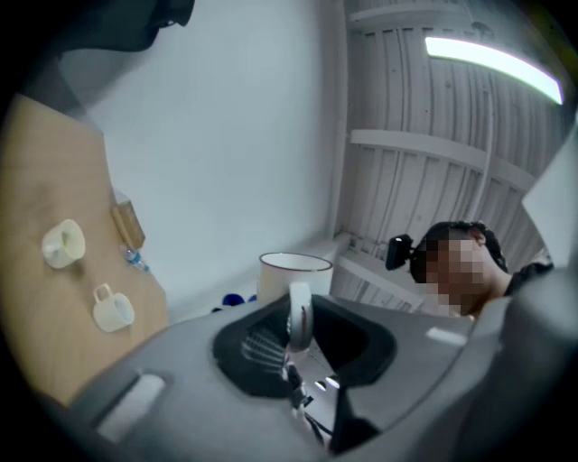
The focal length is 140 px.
**Guess how far the surface at 284,171 is from the lens.
A: 624 mm
B: 1025 mm**
B

**Report the point-to-point distance between the surface at 247,130 and the surface at 264,249.
A: 1389 mm
B: 924 mm
C: 615 mm**
B

**The surface at 284,171 is how far from the surface at 376,221?
A: 1375 mm
B: 2525 mm**
A

